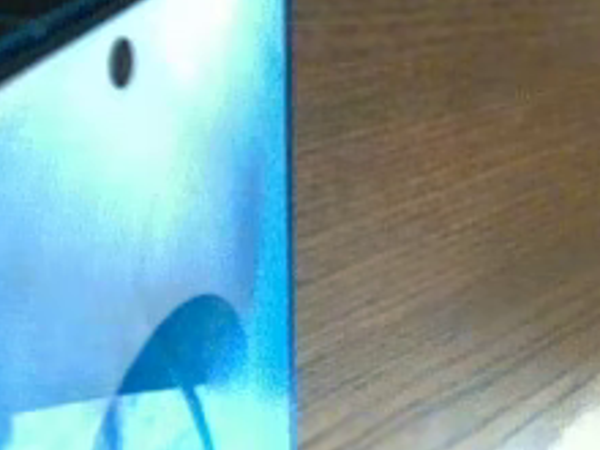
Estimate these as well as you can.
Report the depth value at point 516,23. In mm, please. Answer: Roughly 140 mm.
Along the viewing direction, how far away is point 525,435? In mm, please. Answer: Roughly 208 mm.
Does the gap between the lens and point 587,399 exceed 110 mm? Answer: Yes.
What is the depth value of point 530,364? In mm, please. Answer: Roughly 195 mm.
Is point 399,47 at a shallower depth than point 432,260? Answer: Yes.
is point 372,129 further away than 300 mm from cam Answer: No.
